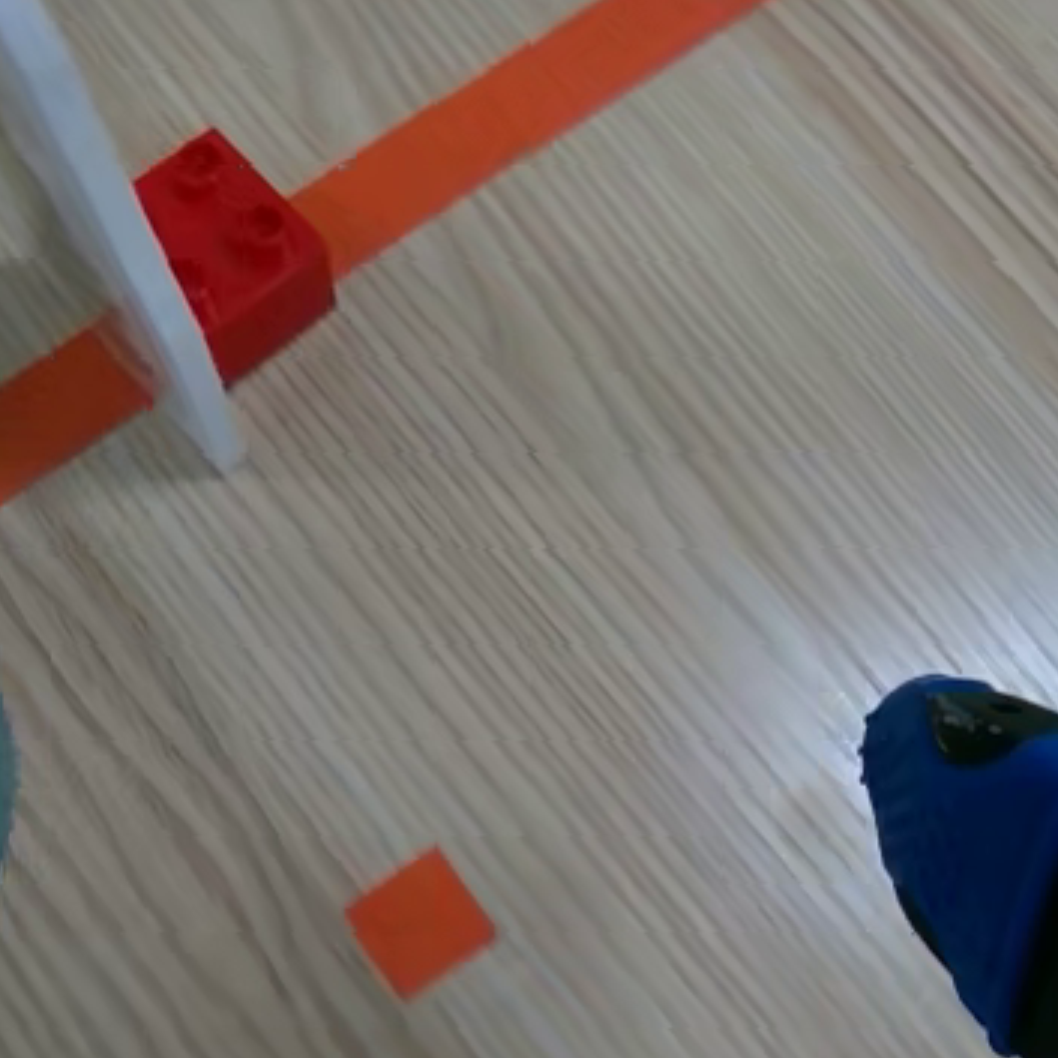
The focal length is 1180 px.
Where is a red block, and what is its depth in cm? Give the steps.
Position in the image: (247, 256)
Endpoints: (193, 142), (288, 342)
Size in the image = √((288 - 193)² + (342 - 142)²) = 221 px
Physical size ≈ 3.7 cm
Depth = focal length × physical size / size in the image = 1180 × 3.7 / 221 = 19.8 cm
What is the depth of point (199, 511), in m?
0.215
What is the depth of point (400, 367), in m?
0.221
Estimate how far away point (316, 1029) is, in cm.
20.0
